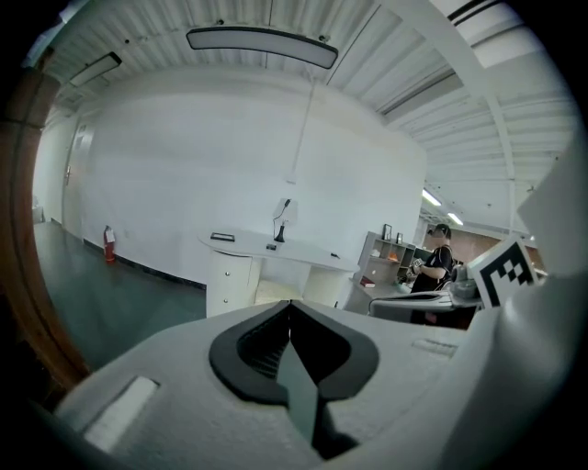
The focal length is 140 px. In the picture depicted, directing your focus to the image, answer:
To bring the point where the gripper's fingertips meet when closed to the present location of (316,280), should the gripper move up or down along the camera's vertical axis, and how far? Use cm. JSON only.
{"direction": "down", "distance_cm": 30.2}

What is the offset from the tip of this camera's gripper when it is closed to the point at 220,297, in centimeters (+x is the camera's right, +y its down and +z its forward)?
(-48.2, 37.9, 70.7)

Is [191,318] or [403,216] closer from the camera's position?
[191,318]

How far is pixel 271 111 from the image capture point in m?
1.12

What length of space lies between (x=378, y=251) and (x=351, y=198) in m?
0.78

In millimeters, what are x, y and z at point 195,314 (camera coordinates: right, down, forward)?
(-878, 739, 1002)

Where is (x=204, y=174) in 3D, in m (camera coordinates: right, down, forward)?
(-0.831, -0.556, 1.133)

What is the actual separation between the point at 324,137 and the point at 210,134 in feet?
3.77

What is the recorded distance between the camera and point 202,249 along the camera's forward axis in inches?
49.42

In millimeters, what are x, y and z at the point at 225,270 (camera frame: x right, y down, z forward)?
(-405, 227, 784)

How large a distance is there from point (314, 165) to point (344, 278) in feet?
3.55

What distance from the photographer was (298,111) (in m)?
1.17

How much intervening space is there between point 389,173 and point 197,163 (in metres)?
2.17

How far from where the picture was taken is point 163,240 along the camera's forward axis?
1.16m

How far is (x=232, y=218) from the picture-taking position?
4.126 ft

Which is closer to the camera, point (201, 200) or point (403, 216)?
point (201, 200)

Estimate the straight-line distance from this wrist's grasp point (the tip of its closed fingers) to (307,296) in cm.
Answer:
105.9

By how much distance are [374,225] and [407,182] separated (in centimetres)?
86.2

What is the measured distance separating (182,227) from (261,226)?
2.666 ft

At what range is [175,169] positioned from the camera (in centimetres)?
106.1

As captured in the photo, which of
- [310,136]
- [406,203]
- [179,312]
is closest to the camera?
[179,312]

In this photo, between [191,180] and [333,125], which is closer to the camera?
[191,180]

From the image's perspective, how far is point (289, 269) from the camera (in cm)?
142.8

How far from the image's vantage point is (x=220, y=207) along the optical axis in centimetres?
121.8

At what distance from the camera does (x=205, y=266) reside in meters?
1.29

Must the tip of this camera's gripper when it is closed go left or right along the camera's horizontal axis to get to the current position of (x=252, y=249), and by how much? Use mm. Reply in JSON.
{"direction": "left", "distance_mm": 255}

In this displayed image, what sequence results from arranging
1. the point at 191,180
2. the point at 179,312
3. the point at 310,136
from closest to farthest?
the point at 179,312, the point at 191,180, the point at 310,136
